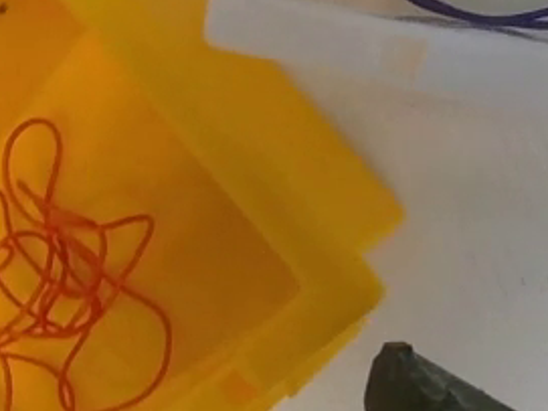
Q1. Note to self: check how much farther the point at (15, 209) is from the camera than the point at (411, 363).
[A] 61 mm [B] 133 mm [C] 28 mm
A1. B

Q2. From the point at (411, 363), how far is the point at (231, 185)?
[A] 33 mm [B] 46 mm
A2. B

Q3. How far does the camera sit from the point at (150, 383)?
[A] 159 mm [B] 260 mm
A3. B

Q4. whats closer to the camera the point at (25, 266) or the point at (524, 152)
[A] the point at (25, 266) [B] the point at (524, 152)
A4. B

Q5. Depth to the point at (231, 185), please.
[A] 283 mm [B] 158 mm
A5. B

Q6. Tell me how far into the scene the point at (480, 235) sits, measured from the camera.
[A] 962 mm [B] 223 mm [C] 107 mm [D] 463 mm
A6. B

